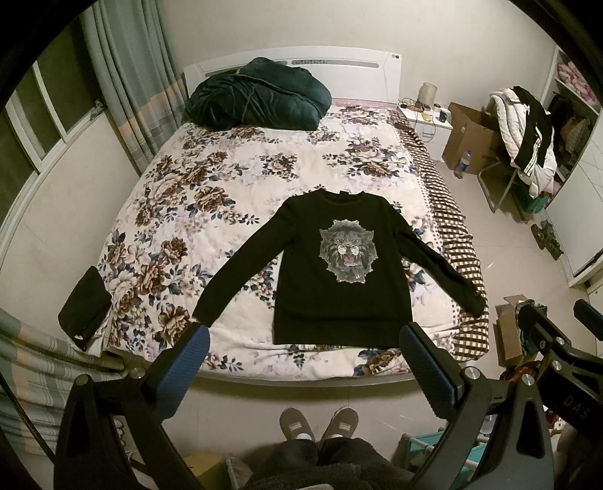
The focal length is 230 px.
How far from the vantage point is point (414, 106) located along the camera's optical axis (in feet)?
5.062

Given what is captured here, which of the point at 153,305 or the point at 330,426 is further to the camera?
the point at 330,426

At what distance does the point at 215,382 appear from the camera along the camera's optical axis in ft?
3.102

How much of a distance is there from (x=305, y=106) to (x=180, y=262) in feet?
3.641

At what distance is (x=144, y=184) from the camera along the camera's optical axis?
102.5 cm

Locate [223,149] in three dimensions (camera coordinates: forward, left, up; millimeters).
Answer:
(1120, 439, 579)

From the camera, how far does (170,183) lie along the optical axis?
993 mm

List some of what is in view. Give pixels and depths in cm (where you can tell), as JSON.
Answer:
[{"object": "white headboard", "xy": [302, 62], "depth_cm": 135.0}, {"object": "small folded black garment", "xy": [85, 311]}, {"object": "checked sheet", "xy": [464, 241], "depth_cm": 76.8}, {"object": "bed", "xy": [211, 189], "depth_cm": 95.4}, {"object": "black sweatshirt", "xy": [332, 264], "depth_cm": 75.0}, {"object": "dark green quilt", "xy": [256, 96], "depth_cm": 113.5}]

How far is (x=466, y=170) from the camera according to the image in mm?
1735

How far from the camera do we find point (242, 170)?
1.018 m

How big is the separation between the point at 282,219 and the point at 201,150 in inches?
29.13

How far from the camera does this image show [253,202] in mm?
908

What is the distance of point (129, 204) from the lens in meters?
0.955

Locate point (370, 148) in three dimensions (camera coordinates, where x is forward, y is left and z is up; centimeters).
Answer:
(111.9, -36.0, 57.4)

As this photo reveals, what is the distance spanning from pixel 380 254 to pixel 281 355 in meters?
0.456

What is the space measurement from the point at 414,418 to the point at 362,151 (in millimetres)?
1380

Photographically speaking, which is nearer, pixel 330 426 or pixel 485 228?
pixel 330 426

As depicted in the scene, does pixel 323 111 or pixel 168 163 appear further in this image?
pixel 323 111
